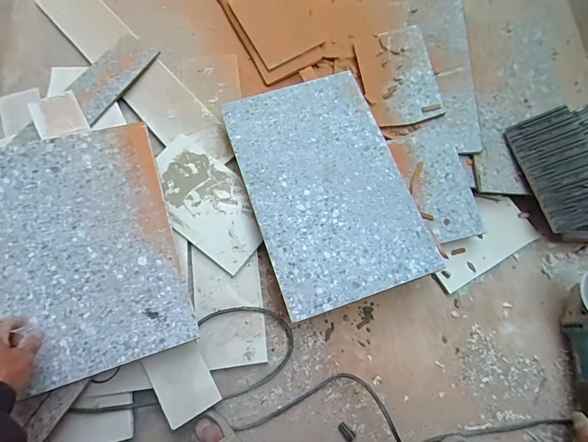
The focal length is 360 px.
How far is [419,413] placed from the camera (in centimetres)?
54.3

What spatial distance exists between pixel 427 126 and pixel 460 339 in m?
0.368

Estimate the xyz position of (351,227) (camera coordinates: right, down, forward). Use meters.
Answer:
(0.092, 0.010, 0.572)

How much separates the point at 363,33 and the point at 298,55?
0.442 feet

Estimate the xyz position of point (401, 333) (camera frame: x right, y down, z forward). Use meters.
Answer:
(0.174, 0.182, 0.581)

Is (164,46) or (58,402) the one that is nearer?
(58,402)

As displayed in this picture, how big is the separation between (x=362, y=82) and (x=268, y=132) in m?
0.215

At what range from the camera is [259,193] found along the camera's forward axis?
1.915 feet

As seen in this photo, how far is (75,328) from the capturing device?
0.494 meters

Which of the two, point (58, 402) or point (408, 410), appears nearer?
point (58, 402)

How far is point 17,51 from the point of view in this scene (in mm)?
759

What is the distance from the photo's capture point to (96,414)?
515mm

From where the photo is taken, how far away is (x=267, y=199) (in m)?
0.580

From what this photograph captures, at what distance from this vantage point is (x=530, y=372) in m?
0.559

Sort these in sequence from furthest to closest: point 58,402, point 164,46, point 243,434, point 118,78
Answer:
point 164,46
point 118,78
point 243,434
point 58,402

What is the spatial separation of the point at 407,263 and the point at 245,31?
56.3 cm

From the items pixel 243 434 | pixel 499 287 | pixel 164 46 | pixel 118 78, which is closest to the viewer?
pixel 243 434

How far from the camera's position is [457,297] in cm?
59.5

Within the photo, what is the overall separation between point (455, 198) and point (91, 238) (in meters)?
0.586

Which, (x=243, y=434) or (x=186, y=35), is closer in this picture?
(x=243, y=434)

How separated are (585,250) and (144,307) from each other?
72.4cm

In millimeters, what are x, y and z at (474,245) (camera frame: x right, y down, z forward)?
(308, 42, 610)

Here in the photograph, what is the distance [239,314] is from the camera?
22.78 inches
